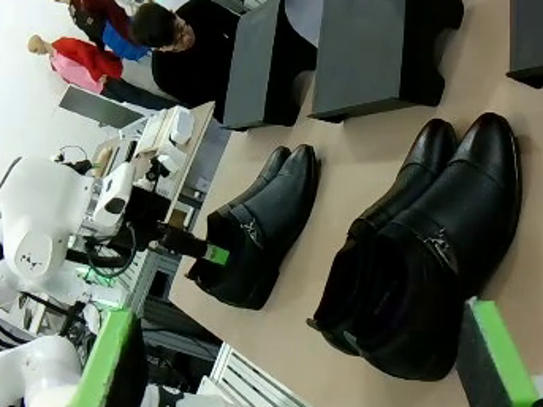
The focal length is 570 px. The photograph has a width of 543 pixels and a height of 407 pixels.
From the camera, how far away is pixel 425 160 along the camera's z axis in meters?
0.59

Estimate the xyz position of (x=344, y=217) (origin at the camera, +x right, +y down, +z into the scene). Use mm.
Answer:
(99, 20, 777)

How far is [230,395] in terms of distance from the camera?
1.13 metres

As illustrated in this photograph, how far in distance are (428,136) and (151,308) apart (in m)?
1.78

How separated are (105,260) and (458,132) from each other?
0.53m

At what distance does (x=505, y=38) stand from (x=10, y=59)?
5.30 meters

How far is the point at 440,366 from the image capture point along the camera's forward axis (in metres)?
0.50

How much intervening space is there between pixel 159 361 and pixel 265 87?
179.9 centimetres

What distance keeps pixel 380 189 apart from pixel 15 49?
17.085 feet

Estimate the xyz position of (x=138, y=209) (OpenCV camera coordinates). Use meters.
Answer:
(-0.188, 0.010, 0.801)

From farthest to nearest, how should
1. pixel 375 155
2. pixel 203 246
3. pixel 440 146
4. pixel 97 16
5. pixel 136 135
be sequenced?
1. pixel 97 16
2. pixel 136 135
3. pixel 203 246
4. pixel 375 155
5. pixel 440 146

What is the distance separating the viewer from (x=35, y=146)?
5.08 meters

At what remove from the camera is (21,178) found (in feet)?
2.44

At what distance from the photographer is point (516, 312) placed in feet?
1.53

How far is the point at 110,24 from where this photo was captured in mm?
4869

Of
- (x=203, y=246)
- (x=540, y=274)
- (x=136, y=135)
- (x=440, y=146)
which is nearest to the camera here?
(x=540, y=274)

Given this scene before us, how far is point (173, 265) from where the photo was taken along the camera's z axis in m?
2.17

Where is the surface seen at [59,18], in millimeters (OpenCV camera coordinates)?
(-2120, -1813, 5235)

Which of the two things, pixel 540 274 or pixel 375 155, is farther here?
pixel 375 155

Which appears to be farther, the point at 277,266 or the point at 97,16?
the point at 97,16

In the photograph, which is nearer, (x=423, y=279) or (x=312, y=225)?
(x=423, y=279)

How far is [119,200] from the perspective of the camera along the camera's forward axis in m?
0.76

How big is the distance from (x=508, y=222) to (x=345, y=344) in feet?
0.65
